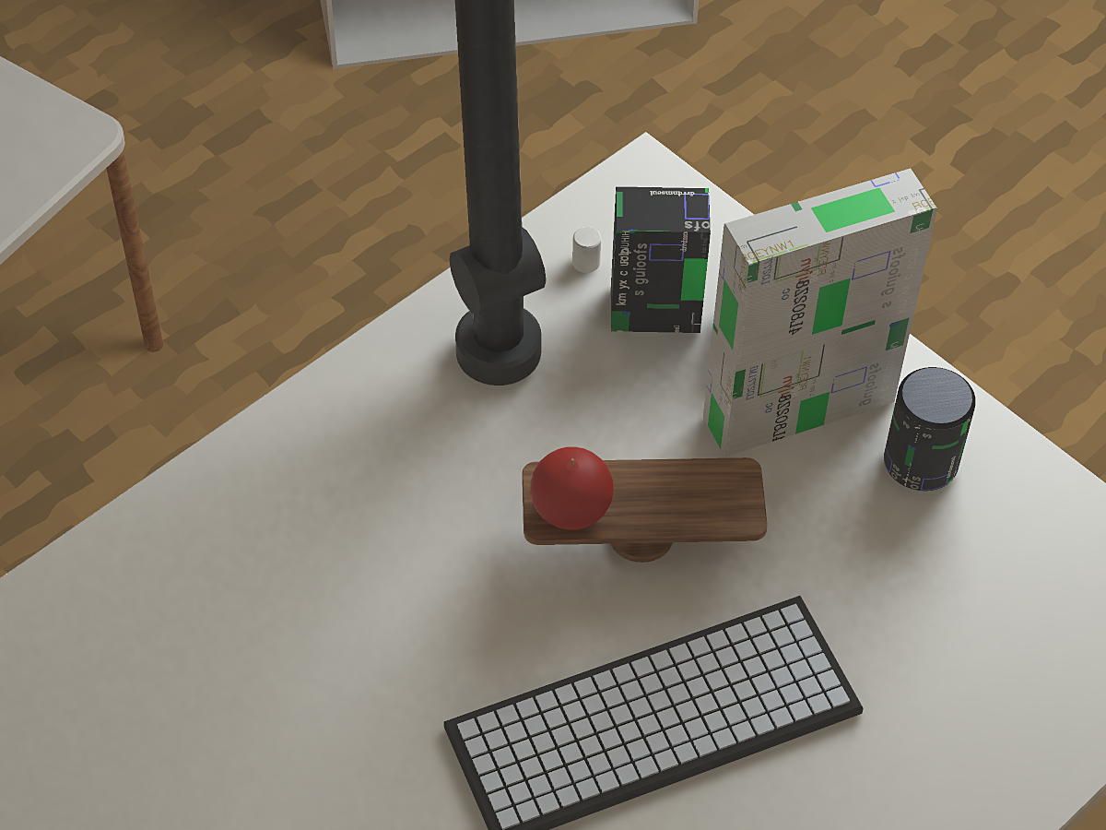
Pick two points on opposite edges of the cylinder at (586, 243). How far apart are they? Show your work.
True span ≈ 4.8 cm
Edge pixels: (586, 227), (586, 272)
Span in the image = 272 - 227 = 45 px
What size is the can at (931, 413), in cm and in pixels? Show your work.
True span ≈ 12.5 cm
Edge pixels: (913, 489), (943, 369)
Span in the image = √((943 - 913)² + (489 - 369)²) = 124 px
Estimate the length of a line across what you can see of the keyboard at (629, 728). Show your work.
True span ≈ 35.8 cm
Edge pixels: (469, 785), (833, 656)
Span in the image = √((833 - 469)² + (785 - 656)²) = 386 px
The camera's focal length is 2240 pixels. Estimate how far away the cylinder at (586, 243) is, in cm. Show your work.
Distance = focal length · true span / span in the image = 2240 · 4.8 / 45 = 238.9 cm
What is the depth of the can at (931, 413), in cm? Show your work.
Distance = focal length · true span / span in the image = 2240 · 12.5 / 124 = 225.8 cm
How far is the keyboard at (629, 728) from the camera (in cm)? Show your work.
Distance = focal length · true span / span in the image = 2240 · 35.8 / 386 = 207.8 cm
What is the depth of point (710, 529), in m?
2.088
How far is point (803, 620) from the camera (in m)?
2.088
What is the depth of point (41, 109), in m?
3.067
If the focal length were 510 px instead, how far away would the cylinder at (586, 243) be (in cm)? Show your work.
Distance = focal length · true span / span in the image = 510 · 4.8 / 45 = 54.4 cm
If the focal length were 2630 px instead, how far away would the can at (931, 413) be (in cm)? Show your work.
Distance = focal length · true span / span in the image = 2630 · 12.5 / 124 = 265.1 cm
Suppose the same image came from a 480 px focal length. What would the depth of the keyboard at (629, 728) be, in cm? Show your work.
Distance = focal length · true span / span in the image = 480 · 35.8 / 386 = 44.5 cm
